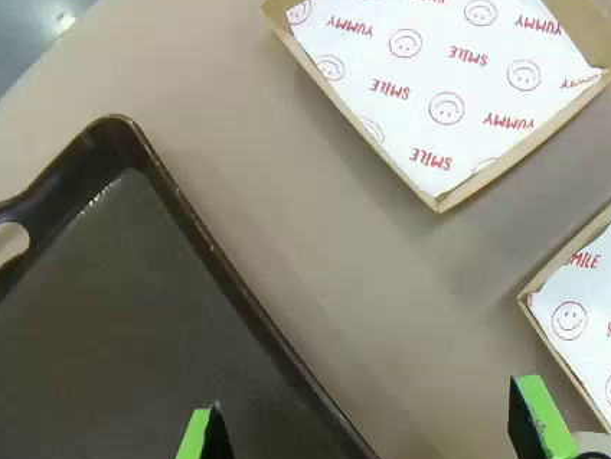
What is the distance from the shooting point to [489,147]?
242mm

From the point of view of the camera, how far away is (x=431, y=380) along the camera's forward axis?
231 mm

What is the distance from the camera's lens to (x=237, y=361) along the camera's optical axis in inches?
9.83

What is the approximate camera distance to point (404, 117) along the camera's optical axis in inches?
10.00

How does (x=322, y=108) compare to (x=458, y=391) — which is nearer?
(x=458, y=391)

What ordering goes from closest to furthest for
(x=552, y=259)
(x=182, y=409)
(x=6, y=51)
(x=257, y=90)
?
(x=552, y=259)
(x=182, y=409)
(x=257, y=90)
(x=6, y=51)

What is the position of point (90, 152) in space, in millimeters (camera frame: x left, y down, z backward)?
(125, -44, -282)

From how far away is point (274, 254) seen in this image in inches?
10.17

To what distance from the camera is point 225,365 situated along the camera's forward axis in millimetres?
251

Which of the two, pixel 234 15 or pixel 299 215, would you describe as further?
pixel 234 15

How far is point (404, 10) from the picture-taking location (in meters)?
0.263

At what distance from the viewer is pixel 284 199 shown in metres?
0.262

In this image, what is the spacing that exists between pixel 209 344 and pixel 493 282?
0.464ft

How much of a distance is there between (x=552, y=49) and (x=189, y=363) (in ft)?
0.816

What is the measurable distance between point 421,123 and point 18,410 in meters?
0.290

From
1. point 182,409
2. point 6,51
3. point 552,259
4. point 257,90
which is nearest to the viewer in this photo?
point 552,259

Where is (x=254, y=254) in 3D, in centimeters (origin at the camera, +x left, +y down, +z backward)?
(2.6, 1.3, -26.1)

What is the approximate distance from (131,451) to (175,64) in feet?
0.717

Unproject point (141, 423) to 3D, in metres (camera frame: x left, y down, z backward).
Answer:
(0.089, 0.102, -0.256)

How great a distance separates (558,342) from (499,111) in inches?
4.60

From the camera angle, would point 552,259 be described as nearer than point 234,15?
Yes

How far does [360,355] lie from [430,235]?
0.066 meters

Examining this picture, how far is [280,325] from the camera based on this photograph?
0.252 metres
